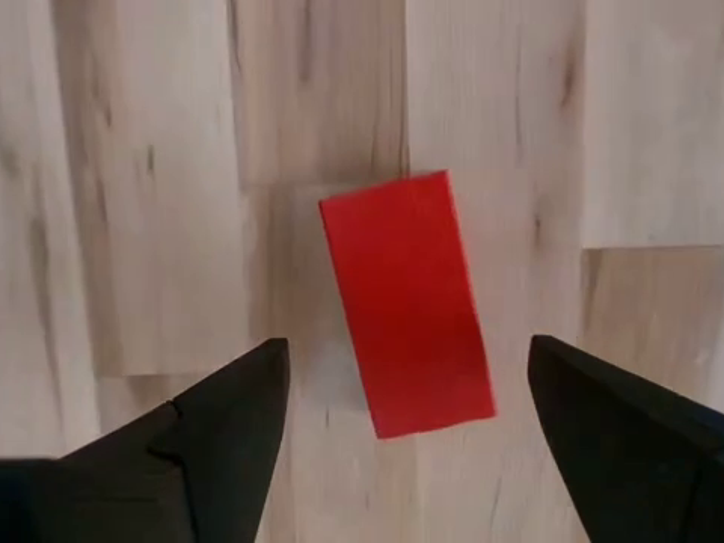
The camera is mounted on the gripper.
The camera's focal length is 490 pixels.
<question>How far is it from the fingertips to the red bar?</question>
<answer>12mm</answer>
